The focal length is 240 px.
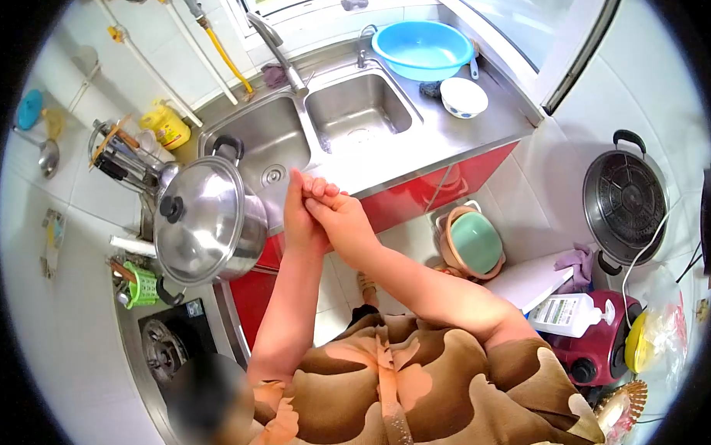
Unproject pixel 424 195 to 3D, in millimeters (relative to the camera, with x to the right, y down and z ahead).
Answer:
(378, -150, 1273)

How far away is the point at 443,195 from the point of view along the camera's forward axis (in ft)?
4.150

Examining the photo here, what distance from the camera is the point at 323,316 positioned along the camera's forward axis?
1.124 meters

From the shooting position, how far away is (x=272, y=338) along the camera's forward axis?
10.67 inches

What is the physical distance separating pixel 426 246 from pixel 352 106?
0.850 m

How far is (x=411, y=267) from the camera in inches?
11.30

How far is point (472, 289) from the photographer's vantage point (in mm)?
265

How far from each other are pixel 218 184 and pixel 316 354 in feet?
1.244

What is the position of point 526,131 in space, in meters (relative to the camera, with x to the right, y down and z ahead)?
(0.611, -0.326, 0.642)

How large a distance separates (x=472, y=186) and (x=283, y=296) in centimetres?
120.8

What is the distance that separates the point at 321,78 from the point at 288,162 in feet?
1.227

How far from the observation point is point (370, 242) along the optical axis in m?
0.296

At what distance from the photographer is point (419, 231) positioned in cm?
125.8

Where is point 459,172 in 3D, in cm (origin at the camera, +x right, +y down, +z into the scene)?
(57.7, -28.1, 121.6)

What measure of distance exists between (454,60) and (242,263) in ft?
2.962

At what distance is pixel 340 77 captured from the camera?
745 mm

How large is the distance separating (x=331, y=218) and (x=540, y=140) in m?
0.773

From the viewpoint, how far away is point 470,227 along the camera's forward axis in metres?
1.130
